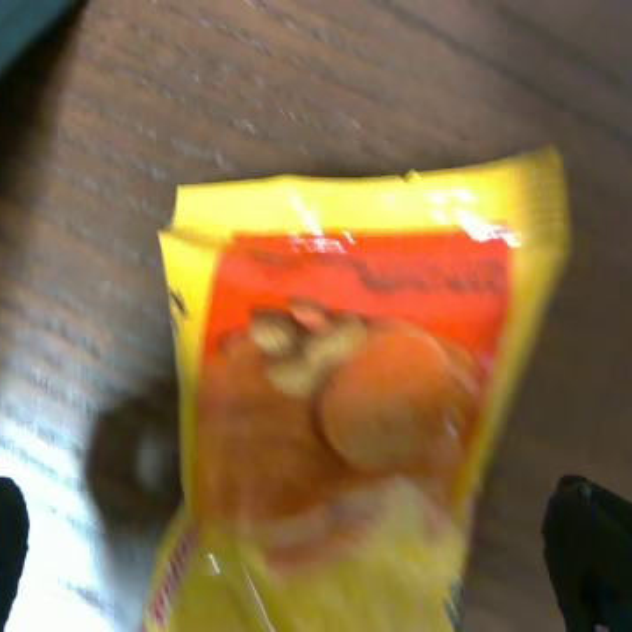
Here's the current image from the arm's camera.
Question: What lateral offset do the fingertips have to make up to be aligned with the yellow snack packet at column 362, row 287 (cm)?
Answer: Probably 1.3 centimeters to the right.

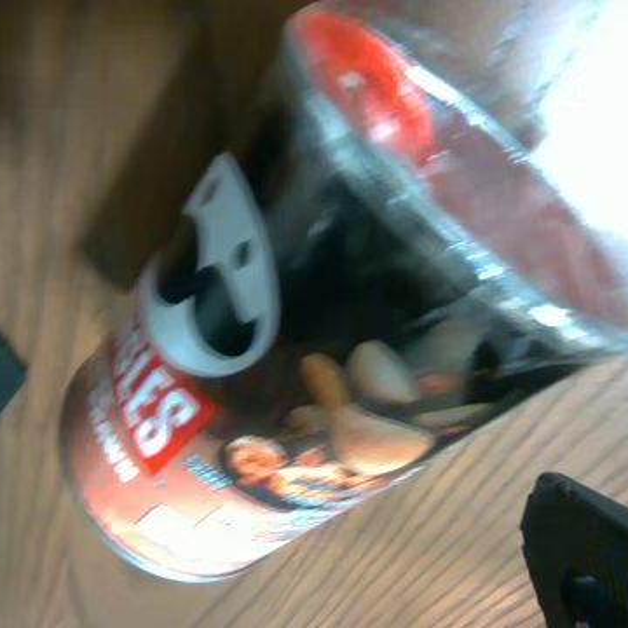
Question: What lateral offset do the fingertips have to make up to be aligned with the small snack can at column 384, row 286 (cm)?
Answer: Probably 1.8 centimeters to the right.

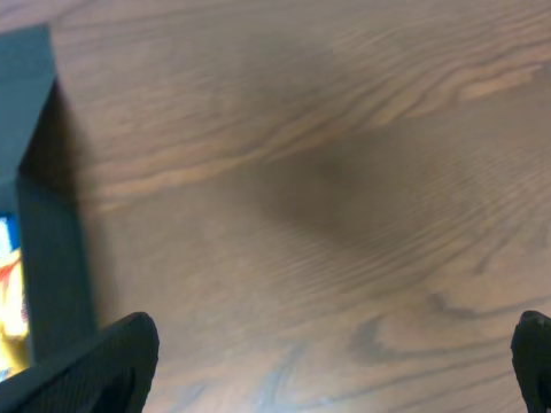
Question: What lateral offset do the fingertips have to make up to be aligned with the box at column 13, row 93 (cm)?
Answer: Probably 32.0 centimeters to the left.

